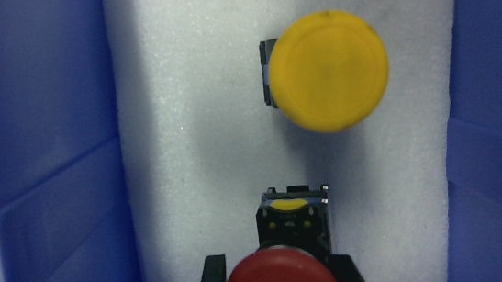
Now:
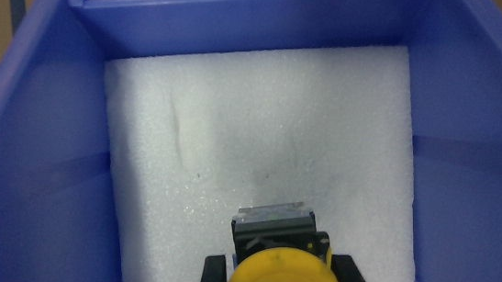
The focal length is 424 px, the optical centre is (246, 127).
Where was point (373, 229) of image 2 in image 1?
[405, 56]
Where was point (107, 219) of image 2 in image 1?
[98, 39]
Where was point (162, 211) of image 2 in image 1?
[162, 35]
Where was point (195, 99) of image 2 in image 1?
out of view
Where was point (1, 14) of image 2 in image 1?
out of view
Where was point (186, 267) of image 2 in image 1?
[191, 100]
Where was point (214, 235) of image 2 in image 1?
[222, 63]
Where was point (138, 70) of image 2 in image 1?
out of view
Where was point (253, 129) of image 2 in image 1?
out of view
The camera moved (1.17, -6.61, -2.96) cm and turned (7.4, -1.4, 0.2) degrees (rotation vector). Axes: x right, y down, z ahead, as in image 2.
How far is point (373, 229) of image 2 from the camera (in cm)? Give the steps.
In image 1: (405, 56)
Lens distortion: small
Corrected for the turn = (405, 56) rotated by (-7.4, 1.4, -0.2) degrees = (415, 110)
Shift in y = 110 - 229 = -119 px
Pixels from centre = 110 - 127 = -17 px
Depth = (focal length * move down - pixels from centre * move ahead) / shift = (424 * (-6.61) - (-17) * (-2.96)) / (-119) = (-2802.64 - 50.32) / (-119) = -2852.96 / (-119) = 24.0 cm
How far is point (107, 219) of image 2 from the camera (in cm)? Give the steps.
In image 1: (98, 39)
Lens distortion: small
Corrected for the turn = (98, 39) rotated by (-7.4, 1.4, -0.2) degrees = (112, 96)
Shift in y = 96 - 219 = -123 px
Pixels from centre = 96 - 127 = -31 px
Depth = (focal length * move down - pixels from centre * move ahead) / shift = (424 * (-6.61) - (-31) * (-2.96)) / (-123) = (-2802.64 - 91.76) / (-123) = -2894.4 / (-123) = 23.5 cm
